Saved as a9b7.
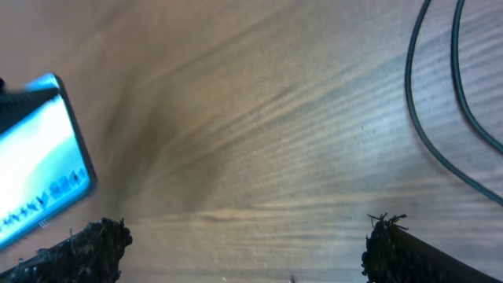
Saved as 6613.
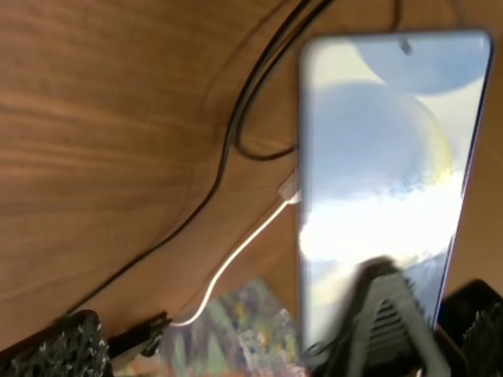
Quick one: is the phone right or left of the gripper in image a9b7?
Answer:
left
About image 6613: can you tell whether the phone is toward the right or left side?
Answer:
right
